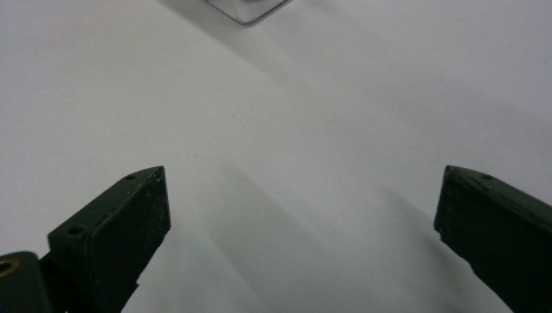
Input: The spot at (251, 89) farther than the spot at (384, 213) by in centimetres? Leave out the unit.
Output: 3.8
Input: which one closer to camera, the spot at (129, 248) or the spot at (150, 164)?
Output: spot at (129, 248)
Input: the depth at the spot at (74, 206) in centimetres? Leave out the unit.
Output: 12.7
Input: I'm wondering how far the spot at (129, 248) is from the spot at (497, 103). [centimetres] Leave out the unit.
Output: 16.0
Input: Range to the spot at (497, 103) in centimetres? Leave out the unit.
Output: 13.1
